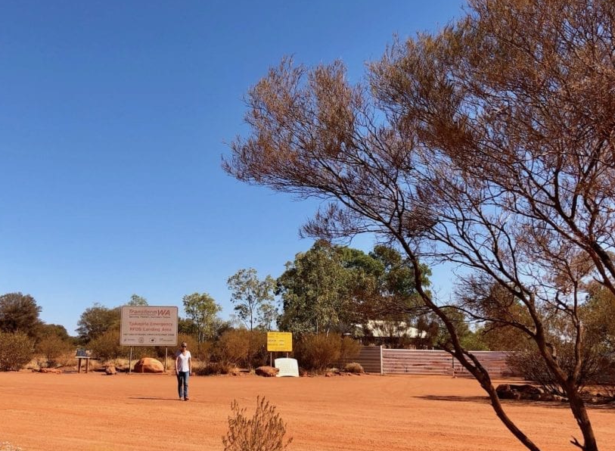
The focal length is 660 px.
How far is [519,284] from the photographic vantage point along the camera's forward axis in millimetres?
6777

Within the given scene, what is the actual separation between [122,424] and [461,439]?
8.32 m

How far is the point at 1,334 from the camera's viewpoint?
44.3 metres

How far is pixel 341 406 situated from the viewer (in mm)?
22426

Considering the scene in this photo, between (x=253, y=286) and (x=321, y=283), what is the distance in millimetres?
8822

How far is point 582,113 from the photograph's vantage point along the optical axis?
17.1ft

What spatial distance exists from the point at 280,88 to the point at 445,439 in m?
10.1

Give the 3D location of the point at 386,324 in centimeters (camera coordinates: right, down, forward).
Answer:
(111, 137, 912)

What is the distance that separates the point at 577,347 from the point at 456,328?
137 cm

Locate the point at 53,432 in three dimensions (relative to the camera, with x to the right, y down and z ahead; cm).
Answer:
(-569, 463, 1488)

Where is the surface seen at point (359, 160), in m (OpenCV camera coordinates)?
(0.58, -0.72, 7.36)

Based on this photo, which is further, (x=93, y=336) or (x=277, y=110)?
(x=93, y=336)

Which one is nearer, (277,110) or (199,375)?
(277,110)

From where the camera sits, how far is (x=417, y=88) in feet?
22.5

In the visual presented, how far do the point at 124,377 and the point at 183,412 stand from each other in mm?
19994

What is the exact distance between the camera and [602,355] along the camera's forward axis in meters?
26.6

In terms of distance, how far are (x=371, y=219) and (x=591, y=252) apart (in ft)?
8.03

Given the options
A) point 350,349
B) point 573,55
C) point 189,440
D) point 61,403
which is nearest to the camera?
point 573,55

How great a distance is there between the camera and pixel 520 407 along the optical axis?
74.6 feet

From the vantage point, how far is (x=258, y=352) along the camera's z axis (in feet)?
163

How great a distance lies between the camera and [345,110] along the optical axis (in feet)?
24.3

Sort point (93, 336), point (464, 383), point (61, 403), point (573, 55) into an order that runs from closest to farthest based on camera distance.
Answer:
1. point (573, 55)
2. point (61, 403)
3. point (464, 383)
4. point (93, 336)
